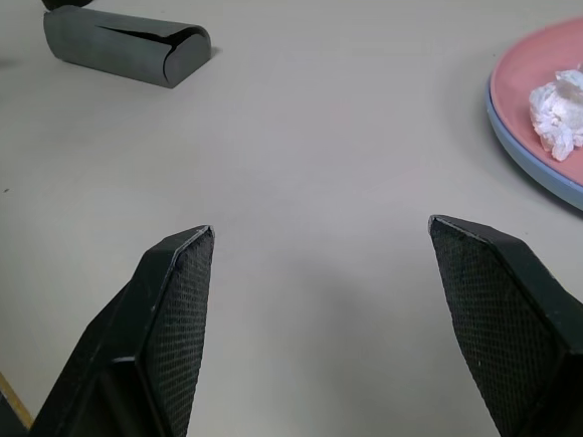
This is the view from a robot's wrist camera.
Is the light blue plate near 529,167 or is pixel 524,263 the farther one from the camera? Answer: the light blue plate near 529,167
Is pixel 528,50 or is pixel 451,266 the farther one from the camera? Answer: pixel 528,50
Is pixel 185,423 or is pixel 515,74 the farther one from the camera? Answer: pixel 515,74
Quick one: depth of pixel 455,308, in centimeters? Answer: 9.0 cm
